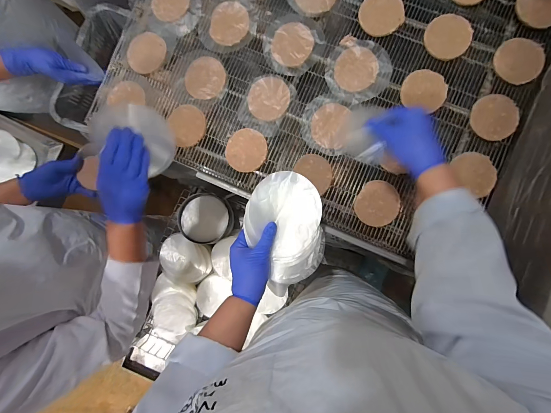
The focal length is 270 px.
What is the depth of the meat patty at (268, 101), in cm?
54.2
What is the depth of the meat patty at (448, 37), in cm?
52.4
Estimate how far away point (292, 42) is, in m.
0.54
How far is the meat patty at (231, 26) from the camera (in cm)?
55.4
